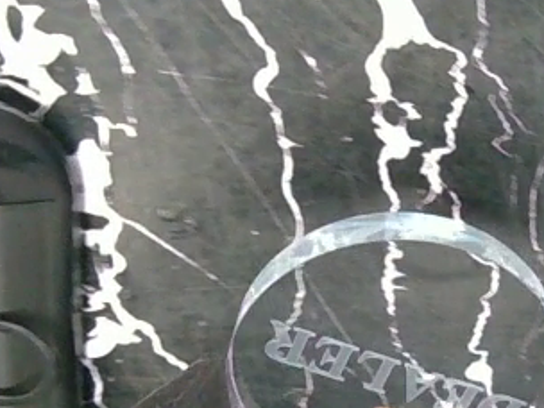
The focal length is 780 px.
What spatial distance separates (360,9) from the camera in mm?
191

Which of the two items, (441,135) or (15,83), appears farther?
(15,83)

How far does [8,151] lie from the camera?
0.208 m

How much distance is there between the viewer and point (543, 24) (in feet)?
0.591

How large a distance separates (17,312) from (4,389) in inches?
1.02

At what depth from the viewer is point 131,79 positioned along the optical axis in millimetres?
215

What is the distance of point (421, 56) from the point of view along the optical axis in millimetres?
191

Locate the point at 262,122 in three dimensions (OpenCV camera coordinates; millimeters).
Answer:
(-2, -21, 209)

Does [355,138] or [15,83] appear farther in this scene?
[15,83]

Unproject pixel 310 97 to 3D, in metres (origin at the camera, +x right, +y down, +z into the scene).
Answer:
(0.011, -0.027, 0.203)

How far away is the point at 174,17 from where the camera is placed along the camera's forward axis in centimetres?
20.5

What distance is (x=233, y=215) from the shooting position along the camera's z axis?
22.1 centimetres

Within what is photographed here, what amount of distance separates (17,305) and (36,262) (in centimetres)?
1.4

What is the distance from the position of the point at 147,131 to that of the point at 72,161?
25 mm

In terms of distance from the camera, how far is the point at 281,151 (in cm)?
21.0

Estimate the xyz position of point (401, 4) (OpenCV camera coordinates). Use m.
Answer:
(0.032, -0.048, 0.188)

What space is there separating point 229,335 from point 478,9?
117 millimetres

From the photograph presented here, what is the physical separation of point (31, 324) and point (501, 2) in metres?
0.151

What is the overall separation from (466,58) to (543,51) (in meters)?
0.019

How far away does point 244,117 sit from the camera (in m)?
0.210
